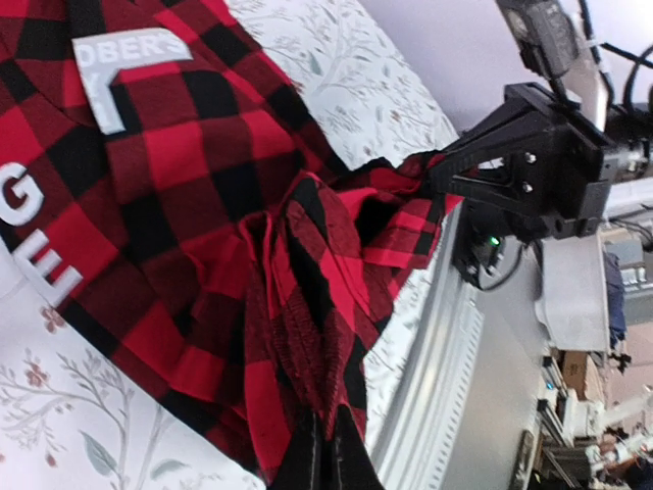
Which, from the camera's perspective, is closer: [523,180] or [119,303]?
[119,303]

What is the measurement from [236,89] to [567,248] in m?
0.780

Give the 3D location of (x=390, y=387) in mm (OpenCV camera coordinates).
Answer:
(65, 142, 313)

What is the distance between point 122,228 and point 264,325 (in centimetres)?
11.7

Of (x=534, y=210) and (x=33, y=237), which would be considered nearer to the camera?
(x=33, y=237)

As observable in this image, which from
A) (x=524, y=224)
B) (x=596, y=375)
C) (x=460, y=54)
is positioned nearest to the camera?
(x=524, y=224)

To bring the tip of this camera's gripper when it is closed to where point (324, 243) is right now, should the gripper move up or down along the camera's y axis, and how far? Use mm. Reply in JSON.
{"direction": "up", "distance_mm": 51}

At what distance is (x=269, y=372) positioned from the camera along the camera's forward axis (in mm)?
109

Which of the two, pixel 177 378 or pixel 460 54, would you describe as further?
pixel 460 54

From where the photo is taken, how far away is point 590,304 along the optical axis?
1.882 ft

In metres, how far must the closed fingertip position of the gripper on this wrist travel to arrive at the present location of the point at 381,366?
0.234

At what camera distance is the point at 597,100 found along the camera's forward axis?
15.8cm

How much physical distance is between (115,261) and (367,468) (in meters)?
0.170

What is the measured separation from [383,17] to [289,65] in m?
0.277

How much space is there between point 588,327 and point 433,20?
2.287ft

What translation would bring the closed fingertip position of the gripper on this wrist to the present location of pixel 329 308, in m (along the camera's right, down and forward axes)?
(0.001, -0.031, 0.012)

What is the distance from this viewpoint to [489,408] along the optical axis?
44.8 cm

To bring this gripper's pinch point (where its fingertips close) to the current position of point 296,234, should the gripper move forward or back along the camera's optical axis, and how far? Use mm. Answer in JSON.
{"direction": "forward", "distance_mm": 40}

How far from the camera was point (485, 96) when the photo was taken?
1.752 feet

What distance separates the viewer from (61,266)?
0.490ft

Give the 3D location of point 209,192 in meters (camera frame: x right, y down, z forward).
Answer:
(-0.072, -0.030, 0.211)

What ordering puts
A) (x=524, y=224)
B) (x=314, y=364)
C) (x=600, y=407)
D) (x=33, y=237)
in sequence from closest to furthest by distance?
(x=314, y=364)
(x=33, y=237)
(x=524, y=224)
(x=600, y=407)

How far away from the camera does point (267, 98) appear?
0.852 ft

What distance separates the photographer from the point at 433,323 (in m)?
0.382

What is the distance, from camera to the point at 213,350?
0.188 metres

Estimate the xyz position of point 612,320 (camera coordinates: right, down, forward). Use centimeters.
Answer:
(64.4, 17.7, 57.6)

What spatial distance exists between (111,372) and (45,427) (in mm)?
54
